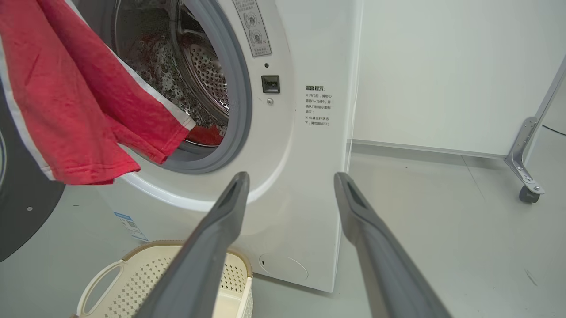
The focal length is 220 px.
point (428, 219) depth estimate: 64.4cm.
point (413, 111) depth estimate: 76.0cm.
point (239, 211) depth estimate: 9.3cm.
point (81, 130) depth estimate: 21.2cm.
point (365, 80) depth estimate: 75.3cm.
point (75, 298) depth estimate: 51.6cm.
